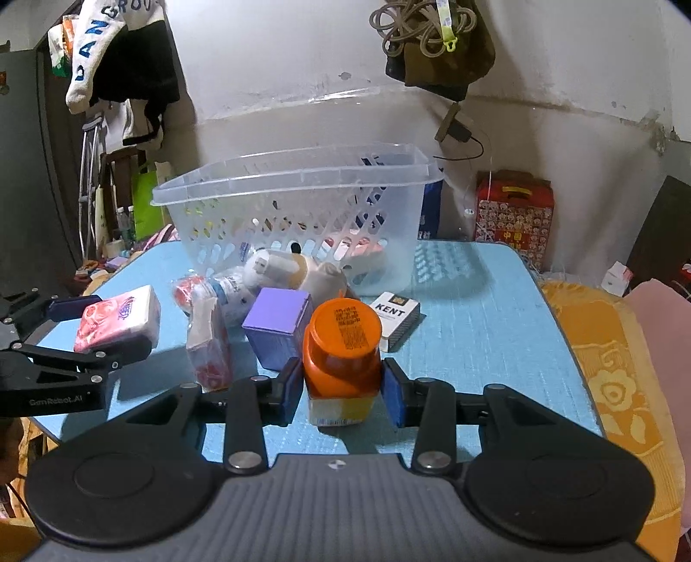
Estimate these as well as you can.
Figure out whether the spot at pixel (458, 140) or the spot at pixel (254, 417) is nearer the camera.
Answer: That would be the spot at pixel (254, 417).
Could you estimate how far the spot at pixel (210, 40) is from the camera? In centimeters, please.
Answer: Its depth is about 87.6 cm.
How far is the spot at pixel (376, 210) from where the picture was taken? In centimeters, please.
Answer: I'd say 26.3 cm.
